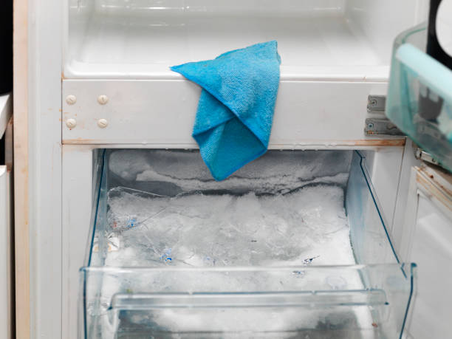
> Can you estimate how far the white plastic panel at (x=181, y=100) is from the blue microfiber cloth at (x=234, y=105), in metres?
0.1
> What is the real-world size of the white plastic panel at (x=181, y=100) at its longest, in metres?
0.5
